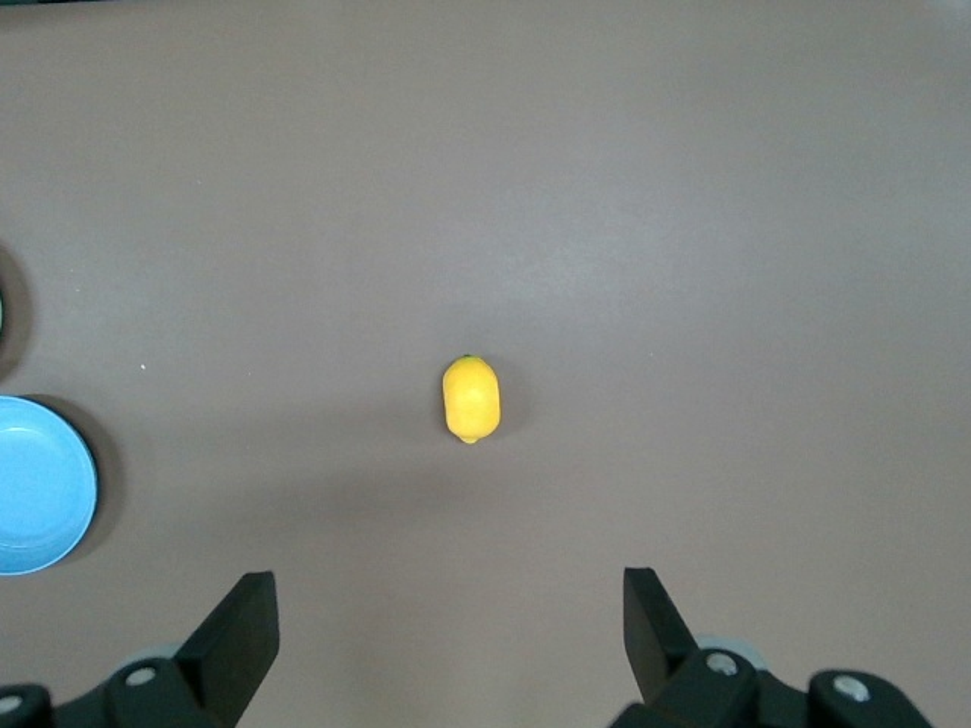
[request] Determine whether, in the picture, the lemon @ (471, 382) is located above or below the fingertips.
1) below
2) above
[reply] 2)
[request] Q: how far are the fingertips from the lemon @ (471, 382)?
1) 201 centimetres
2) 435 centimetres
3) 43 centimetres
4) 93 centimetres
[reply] 3)
